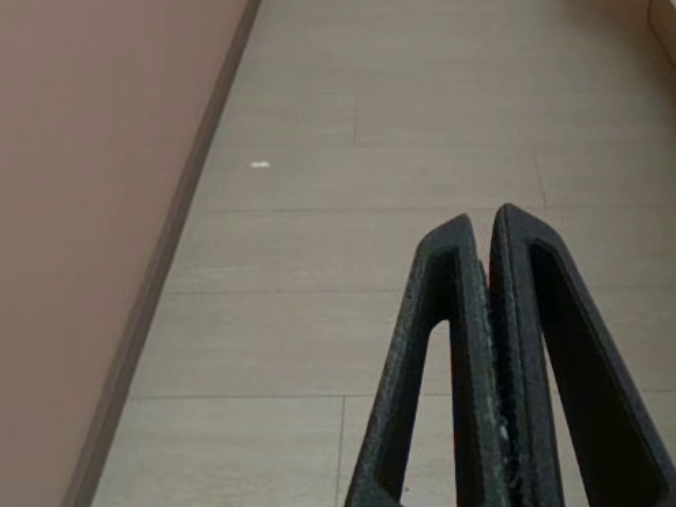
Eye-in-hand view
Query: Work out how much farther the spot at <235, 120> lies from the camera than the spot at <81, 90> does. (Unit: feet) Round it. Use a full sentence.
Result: The additional distance from the camera to the spot at <235, 120>, beyond the spot at <81, 90>, is 2 ft.
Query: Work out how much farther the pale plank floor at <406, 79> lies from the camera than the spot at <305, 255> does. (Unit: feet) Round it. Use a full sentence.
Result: The additional distance from the camera to the pale plank floor at <406, 79>, beyond the spot at <305, 255>, is 1 ft.
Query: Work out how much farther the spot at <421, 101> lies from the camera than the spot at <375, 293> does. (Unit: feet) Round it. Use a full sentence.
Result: The additional distance from the camera to the spot at <421, 101>, beyond the spot at <375, 293>, is 1 ft.
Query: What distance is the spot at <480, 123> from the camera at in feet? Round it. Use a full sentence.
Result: The image puts the spot at <480, 123> at a depth of 5 ft.
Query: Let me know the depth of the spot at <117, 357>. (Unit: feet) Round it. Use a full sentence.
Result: The spot at <117, 357> appears at a camera distance of 3 ft.
